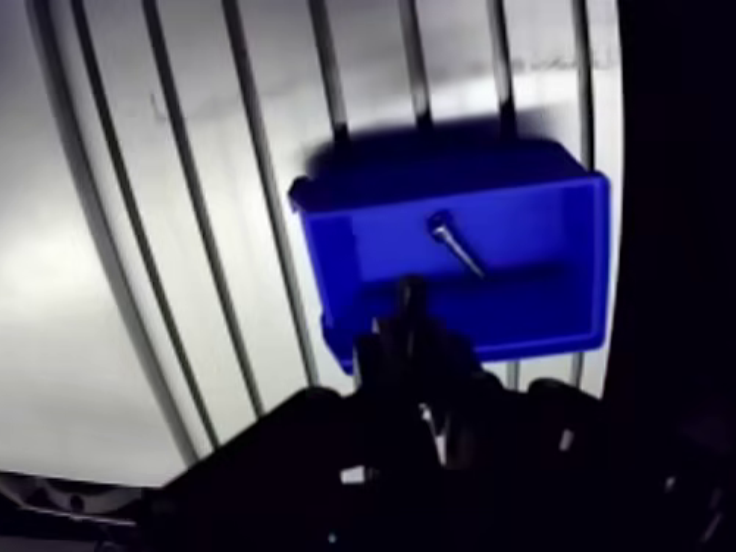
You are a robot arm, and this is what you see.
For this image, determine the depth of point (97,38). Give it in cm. 30.2 cm
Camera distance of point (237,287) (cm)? 38.3 cm
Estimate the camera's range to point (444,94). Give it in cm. 31.4 cm
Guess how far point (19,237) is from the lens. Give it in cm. 36.4 cm
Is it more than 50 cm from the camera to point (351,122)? no
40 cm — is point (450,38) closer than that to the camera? yes
